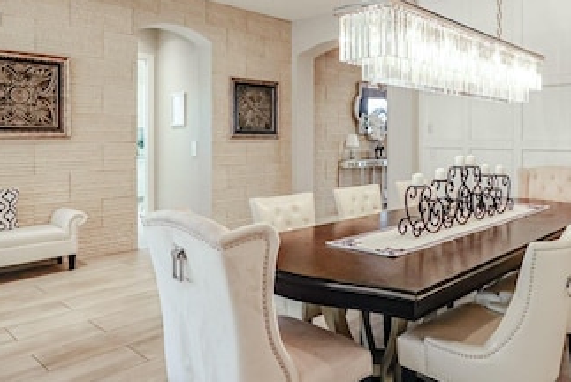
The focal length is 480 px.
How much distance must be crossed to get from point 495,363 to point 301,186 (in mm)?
5498

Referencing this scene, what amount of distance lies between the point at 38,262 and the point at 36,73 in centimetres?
177

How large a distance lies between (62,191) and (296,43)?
11.2 ft

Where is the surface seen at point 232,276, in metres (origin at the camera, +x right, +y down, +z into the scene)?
(-0.13, 0.23, 1.45)

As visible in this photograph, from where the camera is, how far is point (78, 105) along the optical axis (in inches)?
208

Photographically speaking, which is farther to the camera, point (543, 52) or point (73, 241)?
point (73, 241)

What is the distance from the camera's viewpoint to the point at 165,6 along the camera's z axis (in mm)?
5648

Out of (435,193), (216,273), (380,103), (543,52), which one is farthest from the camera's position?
(380,103)

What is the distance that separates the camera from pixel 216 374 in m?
1.64

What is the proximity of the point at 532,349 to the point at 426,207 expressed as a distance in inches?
44.3

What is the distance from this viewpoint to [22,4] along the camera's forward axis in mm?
4857

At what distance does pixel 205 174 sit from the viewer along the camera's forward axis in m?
6.36

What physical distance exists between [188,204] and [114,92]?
1856 mm

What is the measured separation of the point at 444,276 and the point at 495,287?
1.06 m

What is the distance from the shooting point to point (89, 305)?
4.08 meters

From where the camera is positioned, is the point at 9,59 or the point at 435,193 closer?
the point at 435,193

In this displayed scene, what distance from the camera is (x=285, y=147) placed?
22.8 feet

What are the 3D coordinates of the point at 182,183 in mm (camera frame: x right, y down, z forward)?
(-1285, -146, 6870)

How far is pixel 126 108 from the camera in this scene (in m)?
5.58

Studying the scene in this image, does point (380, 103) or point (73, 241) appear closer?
point (73, 241)

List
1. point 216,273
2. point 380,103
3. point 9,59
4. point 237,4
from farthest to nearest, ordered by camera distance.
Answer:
point 380,103, point 237,4, point 9,59, point 216,273

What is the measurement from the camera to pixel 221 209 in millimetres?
6392

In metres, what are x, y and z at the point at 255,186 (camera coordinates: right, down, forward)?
(-0.34, -0.09, 6.70)
